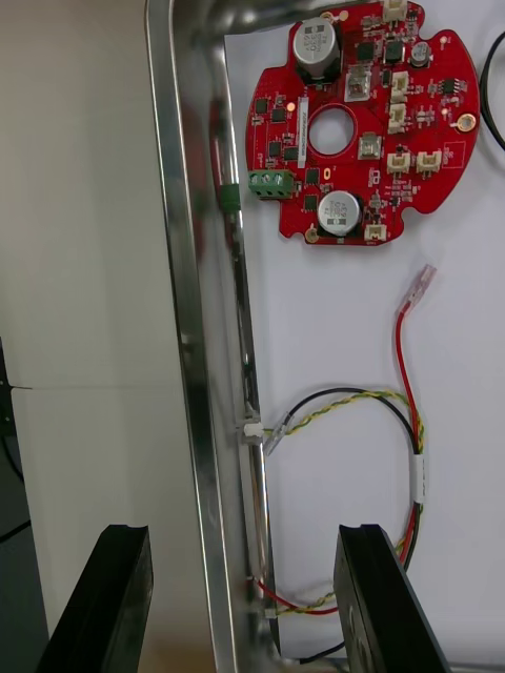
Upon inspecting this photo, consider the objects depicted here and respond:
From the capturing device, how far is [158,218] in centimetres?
19.5

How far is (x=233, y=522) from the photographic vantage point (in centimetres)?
18.7

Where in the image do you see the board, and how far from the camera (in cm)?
(352, 120), 16.5 cm

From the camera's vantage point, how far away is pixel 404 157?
0.158 m

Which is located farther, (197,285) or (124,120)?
(124,120)

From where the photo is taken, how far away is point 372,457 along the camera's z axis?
0.192m

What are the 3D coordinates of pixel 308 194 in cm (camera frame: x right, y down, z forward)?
(2.7, -6.0, 17.4)

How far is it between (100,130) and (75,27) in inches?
1.80

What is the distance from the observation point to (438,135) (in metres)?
0.155

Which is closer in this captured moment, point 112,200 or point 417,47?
point 417,47

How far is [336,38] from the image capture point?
149 mm

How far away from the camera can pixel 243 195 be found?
0.605 feet

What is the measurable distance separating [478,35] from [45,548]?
0.323m

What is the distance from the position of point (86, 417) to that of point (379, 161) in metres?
0.184

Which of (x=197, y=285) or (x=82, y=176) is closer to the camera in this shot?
(x=197, y=285)

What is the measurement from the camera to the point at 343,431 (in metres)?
0.192

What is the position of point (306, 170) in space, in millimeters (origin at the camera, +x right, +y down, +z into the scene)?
(26, -69, 173)

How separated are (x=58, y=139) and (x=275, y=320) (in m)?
0.135
